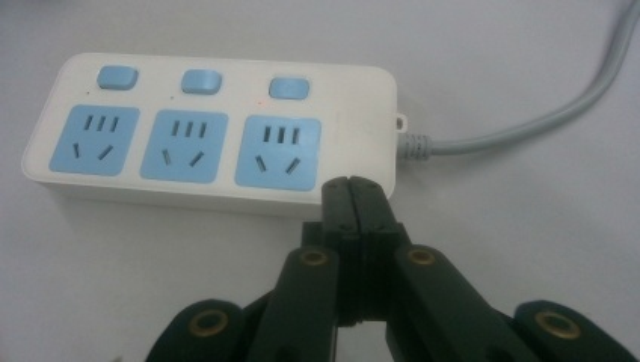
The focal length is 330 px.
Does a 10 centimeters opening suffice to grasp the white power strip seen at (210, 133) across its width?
Yes.

